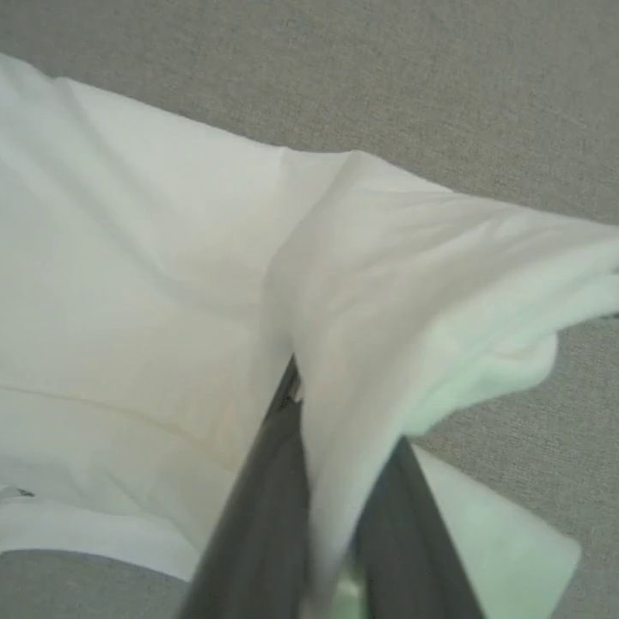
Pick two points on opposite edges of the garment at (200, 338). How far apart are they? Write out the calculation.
True size ≈ 18.9 cm
Opposite edges: (133, 561), (259, 144)
Size in pixels = √((259 - 133)² + (561 - 144)²) = 436 px
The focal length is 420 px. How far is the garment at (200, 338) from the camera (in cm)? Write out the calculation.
Distance from the camera = focal length × true size / size in pixels = 420 × 18.9 / 436 = 18.2 cm
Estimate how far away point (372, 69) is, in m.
0.221
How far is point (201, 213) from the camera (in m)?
0.187
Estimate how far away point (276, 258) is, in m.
0.185
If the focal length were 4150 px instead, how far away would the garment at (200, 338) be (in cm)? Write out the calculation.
Distance from the camera = focal length × true size / size in pixels = 4150 × 18.9 / 436 = 179.9 cm
